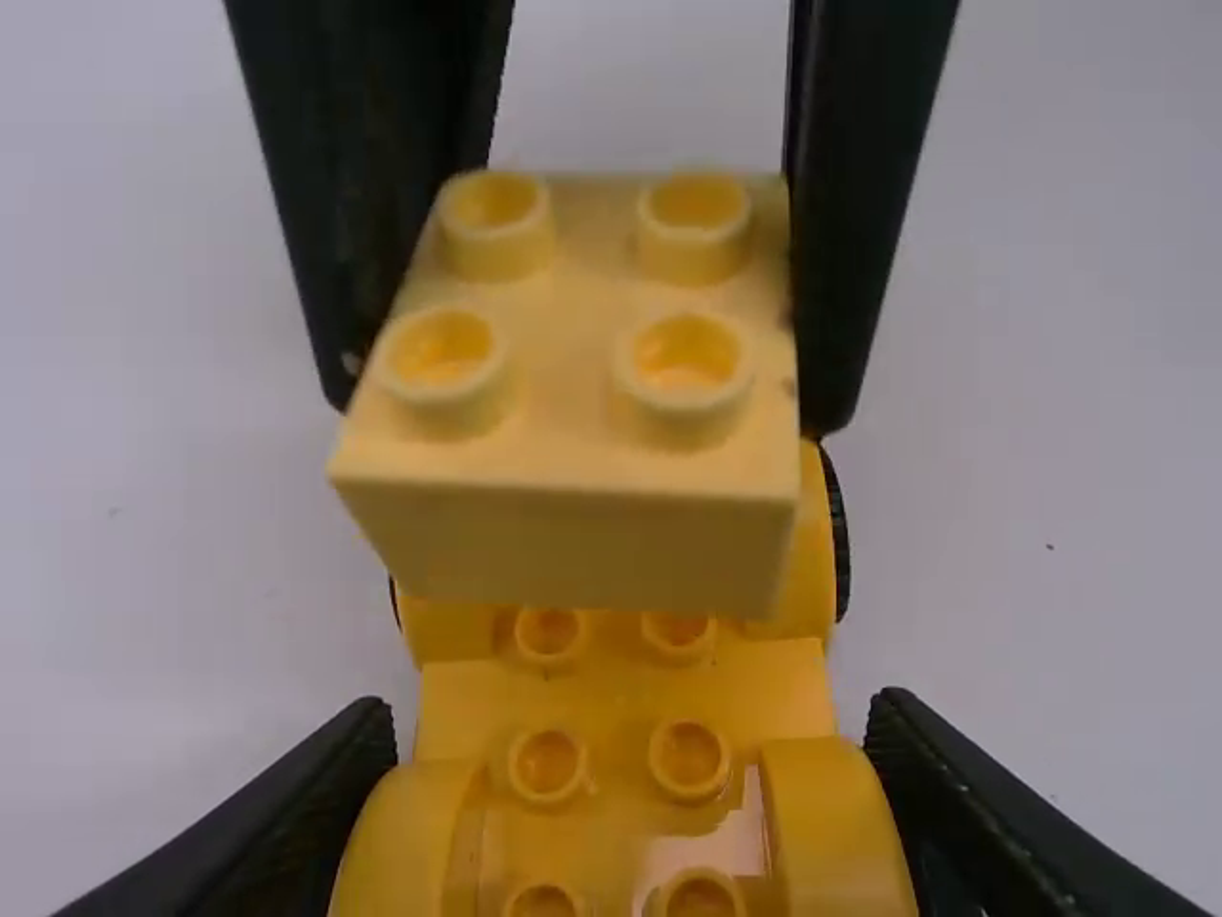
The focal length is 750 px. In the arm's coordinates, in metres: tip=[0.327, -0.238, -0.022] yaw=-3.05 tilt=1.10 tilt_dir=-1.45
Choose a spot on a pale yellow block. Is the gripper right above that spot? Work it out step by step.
Pale yellow block: at (554, 497)
Spot straight below the gripper: (631, 736)
Offset right in the picture ≈ 0.000 m
Offset up in the picture ≈ -0.002 m
Picture right, in the arm's axes = (cos(yaw), sin(yaw)) = (cos(-3.05), sin(-3.05)) = (-0.996, -0.091)
Picture up, in the arm's axes = (-sin(yaw), cos(yaw)) = (0.091, -0.996)
Move = offset right × picture right + offset up × picture up = 0.000 × (-0.996, -0.091) + (-0.002) × (0.091, -0.996) = (0.000, 0.002) m
Goal = tip + move = (0.327, -0.238) + (0.000, 0.002) = (0.327, -0.236) m
Distance to move = √(0.000² + 0.002²) = 0.002 m
Lined up (within 0.02 m)? 0.002 < 0.02, so yes
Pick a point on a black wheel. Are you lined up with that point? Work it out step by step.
Black wheel: at (846, 581)
Spot straight below the gripper: (631, 736)
Offset right in the picture ≈ 0.030 m
Offset up in the picture ≈ 0.017 m
Picture right, in the arm's axes = (cos(yaw), sin(yaw)) = (cos(-3.05), sin(-3.05)) = (-0.996, -0.091)
Picture up, in the arm's axes = (-sin(yaw), cos(yaw)) = (0.091, -0.996)
Move = offset right × picture right + offset up × picture up = 0.030 × (-0.996, -0.091) + 0.017 × (0.091, -0.996) = (-0.028, -0.020) m
Goal = tip + move = (0.327, -0.238) + (-0.028, -0.020) = (0.299, -0.258) m
Distance to move = √((-0.028)² + (-0.020)²) = 0.034 m
Lined up (within 0.02 m)? 0.034 ≥ 0.02, so no
